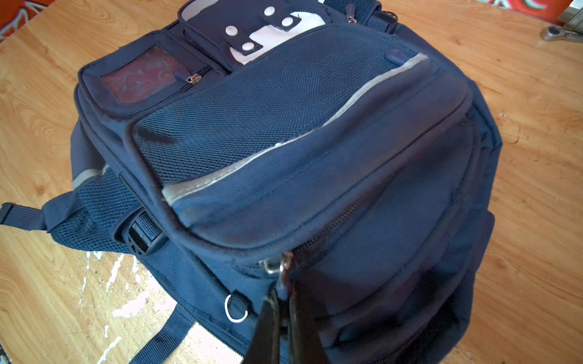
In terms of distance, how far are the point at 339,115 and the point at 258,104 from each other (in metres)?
0.057

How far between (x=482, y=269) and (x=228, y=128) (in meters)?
0.266

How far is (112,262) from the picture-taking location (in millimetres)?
238

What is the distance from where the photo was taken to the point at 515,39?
0.286 m

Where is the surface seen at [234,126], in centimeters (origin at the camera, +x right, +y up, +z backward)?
(-3.2, 2.9, -13.0)

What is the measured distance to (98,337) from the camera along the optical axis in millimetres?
214

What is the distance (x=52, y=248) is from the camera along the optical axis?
0.250 m

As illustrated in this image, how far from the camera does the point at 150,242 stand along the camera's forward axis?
0.559 feet

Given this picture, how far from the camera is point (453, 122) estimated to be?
0.453 ft

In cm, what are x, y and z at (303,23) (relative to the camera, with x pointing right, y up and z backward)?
(2.3, 17.0, -24.2)

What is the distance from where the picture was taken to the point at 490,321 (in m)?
0.186

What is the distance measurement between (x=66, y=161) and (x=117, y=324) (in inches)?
9.03

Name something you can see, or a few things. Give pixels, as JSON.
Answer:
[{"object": "small metal wrench", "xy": [558, 32]}]

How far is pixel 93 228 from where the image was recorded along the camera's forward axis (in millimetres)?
198

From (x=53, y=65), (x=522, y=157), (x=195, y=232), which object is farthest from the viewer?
(x=53, y=65)

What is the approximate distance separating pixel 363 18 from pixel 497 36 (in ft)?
0.684

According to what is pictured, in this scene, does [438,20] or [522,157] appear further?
[438,20]

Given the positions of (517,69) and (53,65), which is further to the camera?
(53,65)
